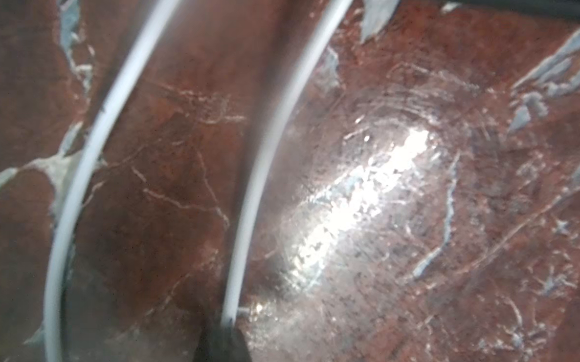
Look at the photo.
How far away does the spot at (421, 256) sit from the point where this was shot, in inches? 4.4 inches
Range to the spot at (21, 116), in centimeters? 7.0 centimeters
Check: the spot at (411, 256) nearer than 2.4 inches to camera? no
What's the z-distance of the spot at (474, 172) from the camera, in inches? 4.2 inches
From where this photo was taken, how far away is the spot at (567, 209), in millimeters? 119 millimeters
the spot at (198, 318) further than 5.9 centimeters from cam yes
